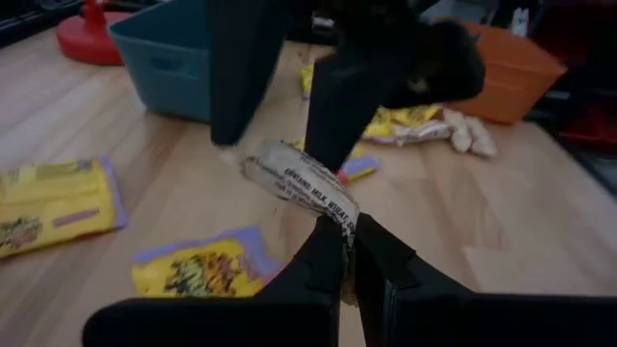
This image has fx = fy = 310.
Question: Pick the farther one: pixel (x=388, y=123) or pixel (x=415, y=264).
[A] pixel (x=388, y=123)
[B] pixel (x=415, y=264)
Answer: A

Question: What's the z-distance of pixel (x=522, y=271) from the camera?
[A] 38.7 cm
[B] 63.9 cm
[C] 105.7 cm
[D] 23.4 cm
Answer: D

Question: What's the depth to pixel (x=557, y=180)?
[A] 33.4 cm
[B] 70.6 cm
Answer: A

